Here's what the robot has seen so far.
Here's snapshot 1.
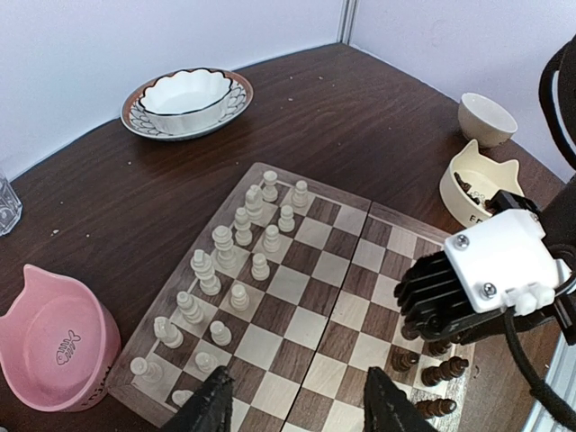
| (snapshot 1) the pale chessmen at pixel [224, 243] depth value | 235 mm |
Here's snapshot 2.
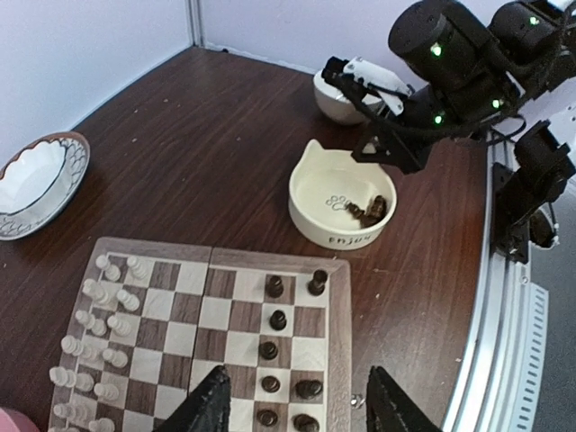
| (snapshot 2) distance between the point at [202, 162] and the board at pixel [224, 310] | 224 mm |
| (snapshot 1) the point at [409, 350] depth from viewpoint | 233 mm |
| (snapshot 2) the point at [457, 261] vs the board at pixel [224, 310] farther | the point at [457, 261] |
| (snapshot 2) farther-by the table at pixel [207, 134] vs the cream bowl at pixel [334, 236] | 115 mm |
